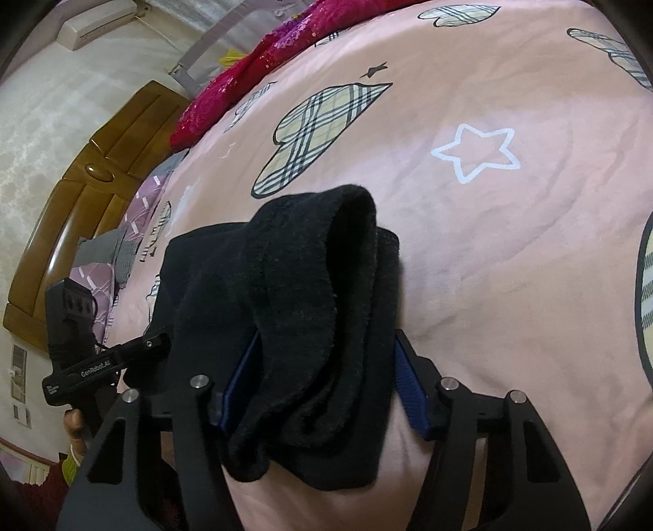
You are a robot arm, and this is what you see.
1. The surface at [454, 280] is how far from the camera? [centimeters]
10.6 cm
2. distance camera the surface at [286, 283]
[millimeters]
93 mm
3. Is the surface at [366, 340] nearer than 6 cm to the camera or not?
no
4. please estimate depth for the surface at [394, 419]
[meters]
0.094 m
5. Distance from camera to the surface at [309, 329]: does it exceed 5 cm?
yes
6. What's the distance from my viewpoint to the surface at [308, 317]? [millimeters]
93 mm
